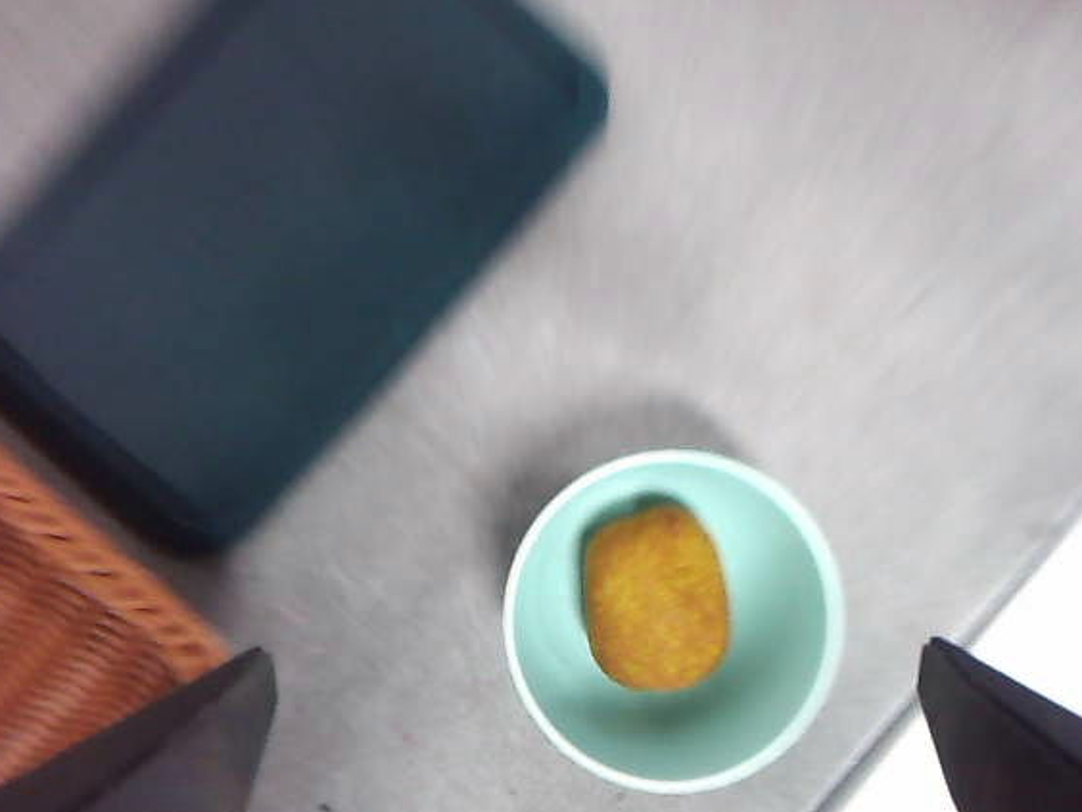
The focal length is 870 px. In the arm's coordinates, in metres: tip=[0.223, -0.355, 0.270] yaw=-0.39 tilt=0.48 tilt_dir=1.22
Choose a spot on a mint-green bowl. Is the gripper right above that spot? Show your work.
Mint-green bowl: at (695, 740)
Where the gripper would land: (617, 604)
Offset right in the picture ≈ 0.029 m
Offset up in the picture ≈ -0.051 m
Picture right, in the arm's axes = (cos(yaw), sin(yaw)) = (cos(-0.39), sin(-0.39)) = (0.925, -0.380)
Picture up, in the arm's axes = (-sin(yaw), cos(yaw)) = (0.380, 0.925)
Move = offset right · picture right + offset up · picture up = 0.029 · (0.925, -0.380) + (-0.051) · (0.380, 0.925) = (0.007, -0.058) m
Target = tip + move = (0.223, -0.355) + (0.007, -0.058) = (0.230, -0.413) m
Length of the move = √(0.007² + (-0.058)²) = 0.058 m
Lined up (within 0.02 m)? 0.058 ≥ 0.02, so no
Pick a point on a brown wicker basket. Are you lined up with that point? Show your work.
Brown wicker basket: at (81, 640)
Where the gripper would land: (617, 604)
Offset right in the picture ≈ -0.219 m
Offset up in the picture ≈ -0.014 m
Picture right, in the arm's axes = (cos(yaw), sin(yaw)) = (cos(-0.39), sin(-0.39)) = (0.925, -0.380)
Picture up, in the arm's axes = (-sin(yaw), cos(yaw)) = (0.380, 0.925)
Move = offset right · picture right + offset up · picture up = -0.219 · (0.925, -0.380) + (-0.014) · (0.380, 0.925) = (-0.208, 0.070) m
Target = tip + move = (0.223, -0.355) + (-0.208, 0.070) = (0.015, -0.285) m
Length of the move = √((-0.208)² + 0.070²) = 0.219 m
Lined up (within 0.02 m)? 0.219 ≥ 0.02, so no
